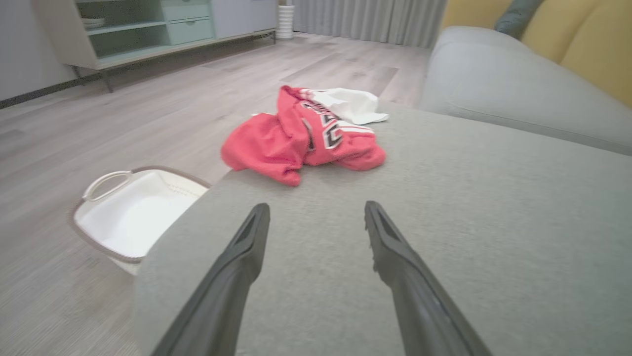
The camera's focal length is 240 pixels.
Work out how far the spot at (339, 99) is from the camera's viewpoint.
37.8 cm.
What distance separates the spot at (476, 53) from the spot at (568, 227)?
107.1 cm.
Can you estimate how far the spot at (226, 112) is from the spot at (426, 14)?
311.4 cm.
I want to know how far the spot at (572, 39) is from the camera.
113.7 cm.
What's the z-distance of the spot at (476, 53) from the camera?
98.3 cm.
